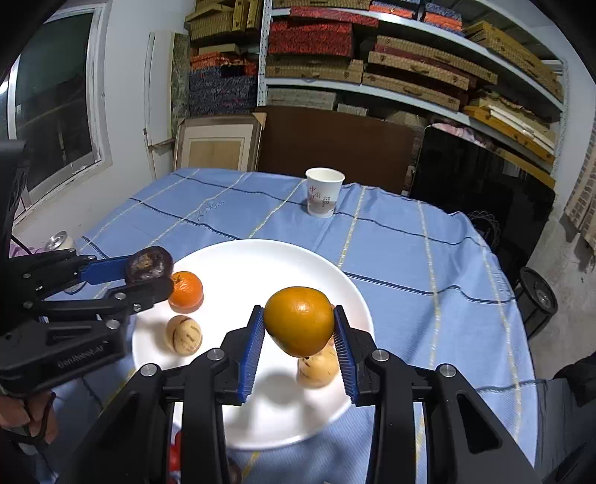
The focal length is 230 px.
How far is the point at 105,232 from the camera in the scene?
0.362m

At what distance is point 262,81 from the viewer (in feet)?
3.593

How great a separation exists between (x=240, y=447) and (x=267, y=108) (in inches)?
55.42

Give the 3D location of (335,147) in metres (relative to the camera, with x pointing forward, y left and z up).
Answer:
(1.161, -0.200, 0.512)

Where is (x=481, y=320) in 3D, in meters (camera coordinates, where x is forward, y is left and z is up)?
(0.254, -0.281, -0.115)

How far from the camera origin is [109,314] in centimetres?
8.5

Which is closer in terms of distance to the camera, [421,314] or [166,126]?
[421,314]

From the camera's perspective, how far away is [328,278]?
286 millimetres

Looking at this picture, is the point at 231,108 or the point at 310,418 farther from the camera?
the point at 231,108

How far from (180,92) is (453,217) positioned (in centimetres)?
174.6

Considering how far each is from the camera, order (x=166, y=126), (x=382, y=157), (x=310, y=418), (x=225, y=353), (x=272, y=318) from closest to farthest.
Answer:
(x=225, y=353) < (x=272, y=318) < (x=310, y=418) < (x=382, y=157) < (x=166, y=126)

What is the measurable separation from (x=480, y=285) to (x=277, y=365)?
1.196 ft

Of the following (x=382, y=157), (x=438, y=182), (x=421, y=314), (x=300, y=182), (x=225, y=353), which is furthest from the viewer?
(x=382, y=157)

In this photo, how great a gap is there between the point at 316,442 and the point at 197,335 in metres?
0.156

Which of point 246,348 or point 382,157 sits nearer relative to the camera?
point 246,348

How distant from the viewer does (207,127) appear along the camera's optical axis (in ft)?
4.097

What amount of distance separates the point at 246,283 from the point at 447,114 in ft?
4.195

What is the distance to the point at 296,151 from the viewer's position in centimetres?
122.4

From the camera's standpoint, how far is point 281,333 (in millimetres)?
104

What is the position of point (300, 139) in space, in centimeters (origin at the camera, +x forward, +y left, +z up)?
(119.2, -1.2, 57.2)

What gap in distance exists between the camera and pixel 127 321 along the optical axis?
0.093m

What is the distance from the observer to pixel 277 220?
1.433ft

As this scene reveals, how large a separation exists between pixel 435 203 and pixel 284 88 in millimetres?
1056
